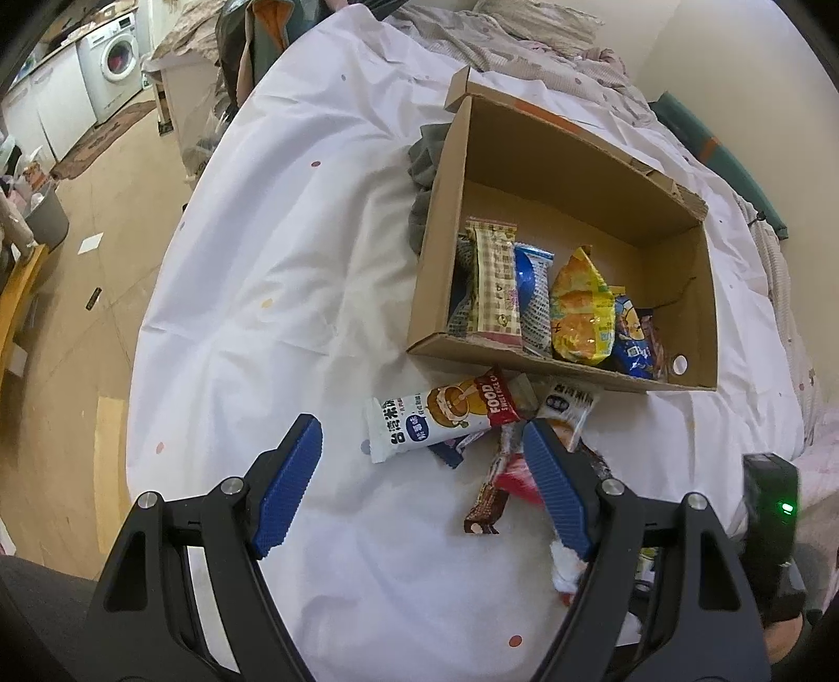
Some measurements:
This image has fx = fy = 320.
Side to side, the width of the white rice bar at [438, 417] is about 3.5 cm.
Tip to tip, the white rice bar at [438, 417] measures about 9.9 cm.
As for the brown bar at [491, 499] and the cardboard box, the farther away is the cardboard box.
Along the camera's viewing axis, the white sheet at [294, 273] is 24.9 cm out.
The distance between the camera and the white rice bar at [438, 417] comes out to 20.4 cm.
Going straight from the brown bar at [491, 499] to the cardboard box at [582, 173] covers 27.6 cm.
